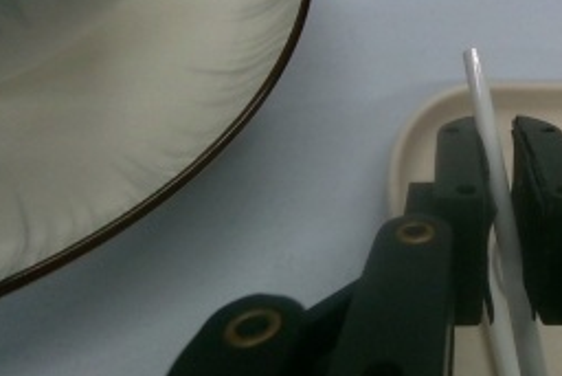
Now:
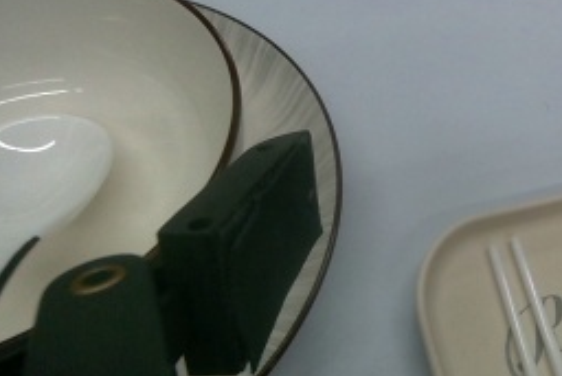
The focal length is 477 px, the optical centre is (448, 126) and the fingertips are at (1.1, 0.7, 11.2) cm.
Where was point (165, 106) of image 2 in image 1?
out of view
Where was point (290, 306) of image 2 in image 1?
[205, 133]
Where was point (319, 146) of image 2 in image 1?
out of view
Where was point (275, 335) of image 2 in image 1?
[180, 160]
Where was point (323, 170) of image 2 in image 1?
out of view
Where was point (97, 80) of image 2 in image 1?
out of view
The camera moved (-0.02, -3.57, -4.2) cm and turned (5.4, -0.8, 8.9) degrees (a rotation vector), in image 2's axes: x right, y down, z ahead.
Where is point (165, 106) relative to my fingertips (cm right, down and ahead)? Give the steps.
Match in image 1: out of view, so can't triangulate
Depth ≈ 16.2 cm
Right of the camera = (x − centre x) × depth ÷ focal length = (165 − 448) × 16.2 ÷ 477 = -9.6 cm
Down from the camera = (y − centre y) × depth ÷ focal length = (106 − 126) × 16.2 ÷ 477 = -0.7 cm
Offset = (right, down, depth) − fingertips = (-9.6, -0.7, 16.2) − (1.1, 0.7, 11.2) = (-10.7, -1.4, 5.0) cm
Between the fingers? no
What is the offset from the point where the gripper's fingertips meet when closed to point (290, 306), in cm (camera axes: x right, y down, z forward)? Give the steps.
Match in image 1: (205, 133)
Lens distortion: small
With the camera's turn undone = (205, 133) rotated by (-5.4, 0.8, -8.9) degrees = (219, 215)
Shift in y = 215 − 306 = -91 px
Pixels from centre = 215 − 126 = 89 px
Depth = (focal length × move down − pixels from centre × move ahead) ÷ shift = (477 × (-3.57) − 89 × (-4.2)) ÷ (-91) = (-1702.89 − (-373.8)) ÷ (-91) = -1329.09 ÷ (-91) = 14.6 cm
Right of the camera = (x − centre x) × depth ÷ focal length = (290 − 448) × 14.6 ÷ 477 = -4.8 cm
Down from the camera = (y − centre y) × depth ÷ focal length = (306 − 126) × 14.6 ÷ 477 = 5.5 cm
Offset = (right, down, depth) − fingertips = (-4.8, 5.5, 14.6) − (1.1, 0.7, 11.2) = (-5.9, 4.8, 3.4) cm
Between the fingers? no
